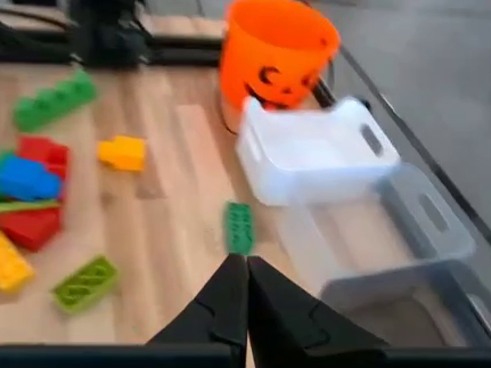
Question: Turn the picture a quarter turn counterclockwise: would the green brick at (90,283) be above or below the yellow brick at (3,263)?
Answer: Above.

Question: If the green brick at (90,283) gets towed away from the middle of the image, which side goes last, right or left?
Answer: Right.

